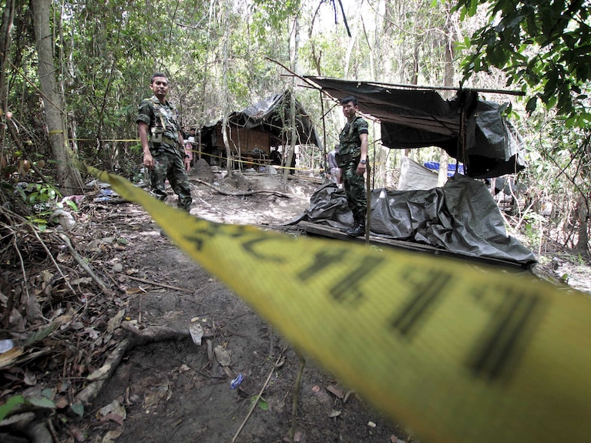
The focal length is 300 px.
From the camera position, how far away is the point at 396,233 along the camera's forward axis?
4.51 metres

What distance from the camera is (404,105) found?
4021 millimetres

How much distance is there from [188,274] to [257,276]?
255 cm

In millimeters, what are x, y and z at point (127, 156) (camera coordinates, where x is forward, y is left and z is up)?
(7157, 4069, 1586)

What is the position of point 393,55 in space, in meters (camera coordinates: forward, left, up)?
(9.87, -3.26, 5.52)

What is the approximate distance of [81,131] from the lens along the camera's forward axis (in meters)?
6.35

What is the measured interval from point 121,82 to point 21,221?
5.97 meters

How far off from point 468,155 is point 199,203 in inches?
202

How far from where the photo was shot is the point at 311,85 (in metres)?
4.37

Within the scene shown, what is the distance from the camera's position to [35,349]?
5.28ft

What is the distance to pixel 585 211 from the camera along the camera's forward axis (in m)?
5.26

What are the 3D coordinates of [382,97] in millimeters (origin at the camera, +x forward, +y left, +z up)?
(4032, -1186, 1688)

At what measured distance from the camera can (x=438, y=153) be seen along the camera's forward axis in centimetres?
1439

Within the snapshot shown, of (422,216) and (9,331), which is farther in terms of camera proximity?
(422,216)

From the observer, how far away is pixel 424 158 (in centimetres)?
1547

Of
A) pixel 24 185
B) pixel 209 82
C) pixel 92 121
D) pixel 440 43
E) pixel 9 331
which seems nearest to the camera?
pixel 9 331

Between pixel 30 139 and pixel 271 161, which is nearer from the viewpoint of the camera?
pixel 30 139

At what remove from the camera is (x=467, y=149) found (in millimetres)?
3964

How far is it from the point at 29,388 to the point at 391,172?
11280mm

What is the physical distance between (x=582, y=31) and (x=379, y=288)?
2.62 meters

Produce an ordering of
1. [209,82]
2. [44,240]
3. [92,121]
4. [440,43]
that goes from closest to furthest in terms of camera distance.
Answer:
[44,240], [92,121], [440,43], [209,82]

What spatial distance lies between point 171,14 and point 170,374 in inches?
416

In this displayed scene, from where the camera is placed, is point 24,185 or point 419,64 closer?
point 24,185
